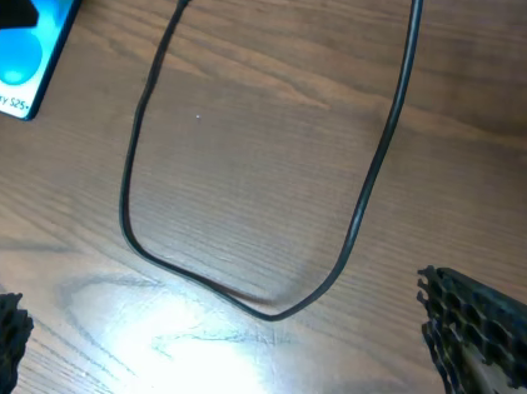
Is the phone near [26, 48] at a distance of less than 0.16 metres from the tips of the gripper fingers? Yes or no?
No

